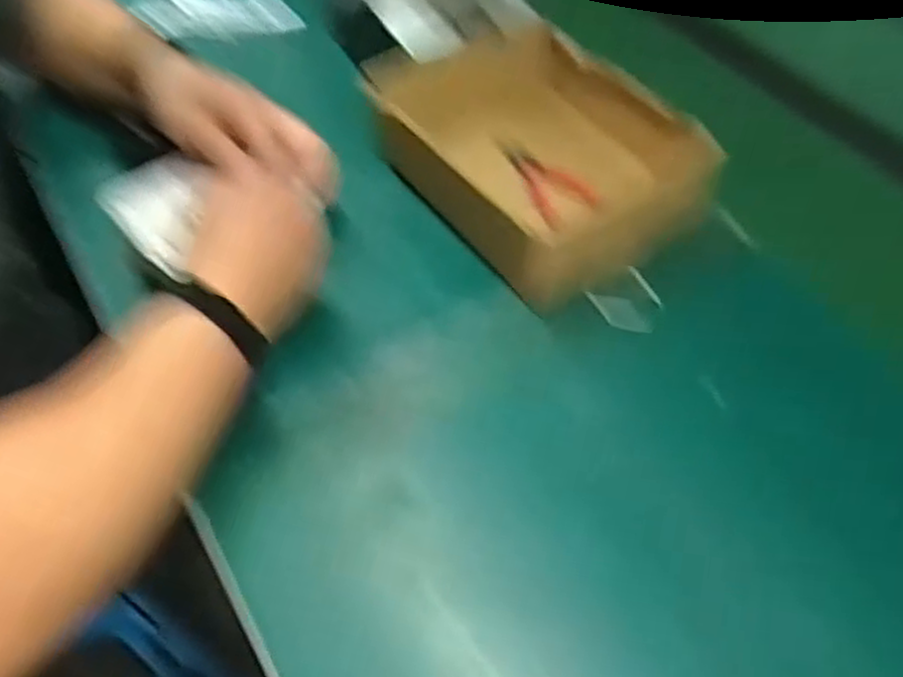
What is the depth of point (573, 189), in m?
0.584
